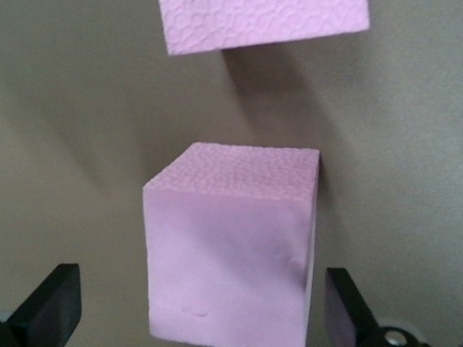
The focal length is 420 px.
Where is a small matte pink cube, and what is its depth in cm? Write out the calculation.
Position in the image: (233, 249)
Edge pixels: (146, 246), (313, 256)
Span in pixels = sqrt((313 - 146)**2 + (256 - 246)**2) = 167 px
True span ~ 5.9 cm
Depth = focal length * true span / span in pixels = 420 * 5.9 / 167 = 14.8 cm
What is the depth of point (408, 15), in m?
0.167
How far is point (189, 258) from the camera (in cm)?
14.6
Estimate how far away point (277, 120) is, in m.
0.189
